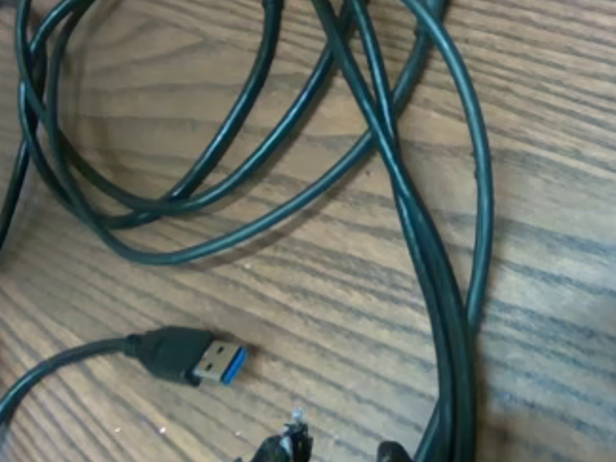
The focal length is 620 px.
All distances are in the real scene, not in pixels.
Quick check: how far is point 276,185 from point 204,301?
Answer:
about 2 in
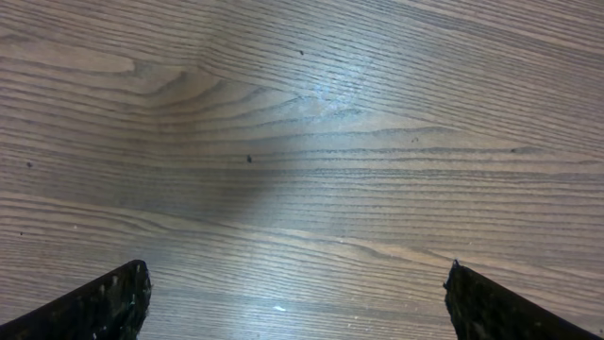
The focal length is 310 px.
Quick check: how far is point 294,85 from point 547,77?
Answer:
about 9 in
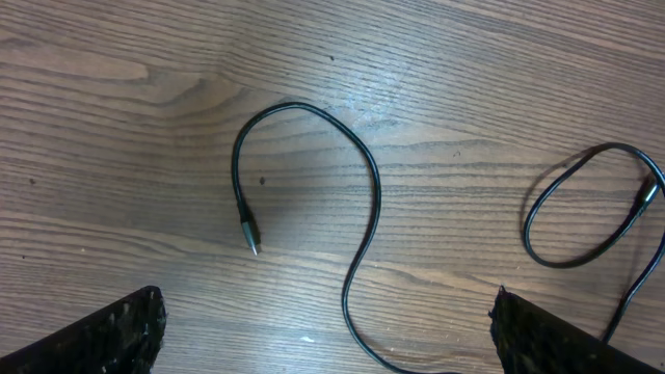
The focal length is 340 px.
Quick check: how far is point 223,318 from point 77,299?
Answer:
about 5 in
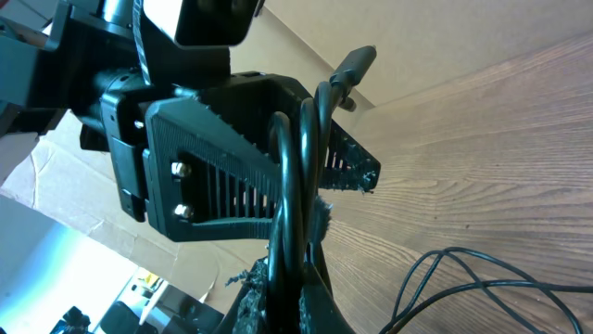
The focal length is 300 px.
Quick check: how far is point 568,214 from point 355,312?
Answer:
about 12 in
